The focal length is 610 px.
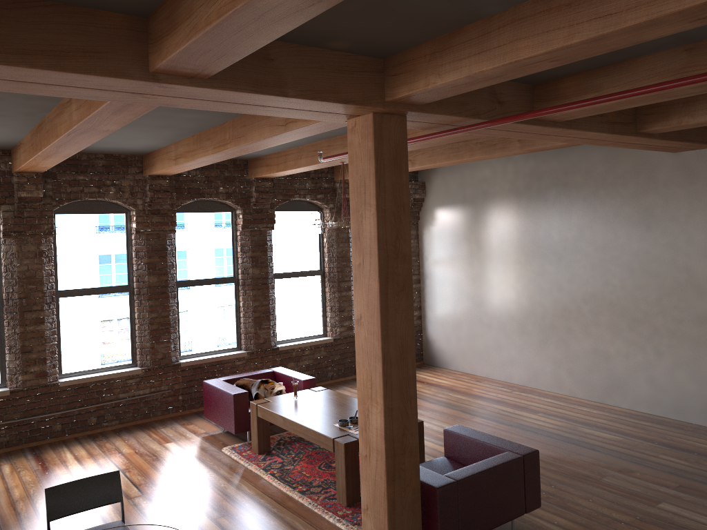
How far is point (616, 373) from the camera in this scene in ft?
25.2

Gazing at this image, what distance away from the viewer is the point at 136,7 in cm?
283

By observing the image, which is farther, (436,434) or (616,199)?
(616,199)

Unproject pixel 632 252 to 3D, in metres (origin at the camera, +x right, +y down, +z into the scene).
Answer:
(3.39, 0.19, 7.45)

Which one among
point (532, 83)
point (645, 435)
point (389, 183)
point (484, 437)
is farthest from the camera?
point (645, 435)

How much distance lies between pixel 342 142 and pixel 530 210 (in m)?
3.30

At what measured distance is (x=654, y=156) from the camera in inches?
283

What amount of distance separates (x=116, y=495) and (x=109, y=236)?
480cm

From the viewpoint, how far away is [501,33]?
3.06 meters

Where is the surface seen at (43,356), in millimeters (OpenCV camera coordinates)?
(-3601, 1389, 7096)

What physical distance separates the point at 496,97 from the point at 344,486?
133 inches

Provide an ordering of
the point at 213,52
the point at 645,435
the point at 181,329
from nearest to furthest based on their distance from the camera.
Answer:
the point at 213,52 → the point at 645,435 → the point at 181,329

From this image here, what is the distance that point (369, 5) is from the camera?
2903 millimetres

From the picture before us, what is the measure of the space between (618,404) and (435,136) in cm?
493

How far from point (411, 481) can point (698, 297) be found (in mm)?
4543

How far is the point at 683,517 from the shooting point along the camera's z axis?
4.76 meters

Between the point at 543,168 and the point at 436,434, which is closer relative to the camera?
the point at 436,434

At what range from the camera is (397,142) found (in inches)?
159

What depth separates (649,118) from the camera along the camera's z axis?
5446mm

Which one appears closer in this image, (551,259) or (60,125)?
(60,125)

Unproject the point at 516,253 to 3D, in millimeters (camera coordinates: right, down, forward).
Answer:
(2360, 245, 8876)

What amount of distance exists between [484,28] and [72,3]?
198cm

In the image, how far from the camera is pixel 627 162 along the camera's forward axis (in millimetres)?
7456
